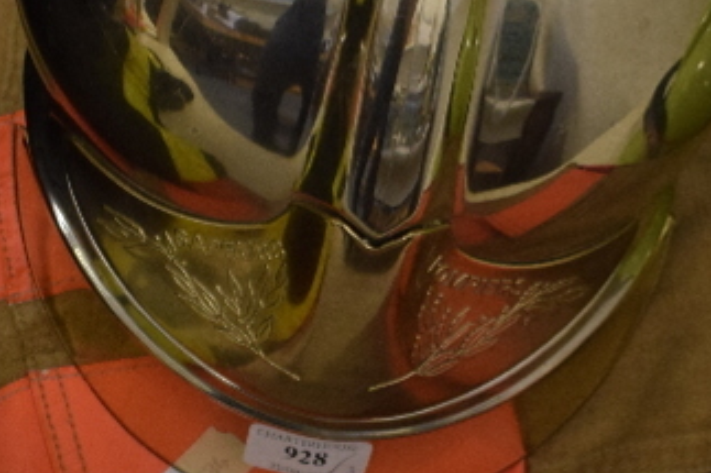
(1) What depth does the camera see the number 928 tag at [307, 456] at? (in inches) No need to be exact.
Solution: 24
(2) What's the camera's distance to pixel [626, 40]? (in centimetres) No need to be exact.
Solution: 52
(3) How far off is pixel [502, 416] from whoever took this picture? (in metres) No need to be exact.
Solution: 0.63
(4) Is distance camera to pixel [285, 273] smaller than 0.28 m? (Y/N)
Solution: N
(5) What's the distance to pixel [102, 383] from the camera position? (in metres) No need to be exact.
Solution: 0.61
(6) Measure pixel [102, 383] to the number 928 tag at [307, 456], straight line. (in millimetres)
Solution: 71
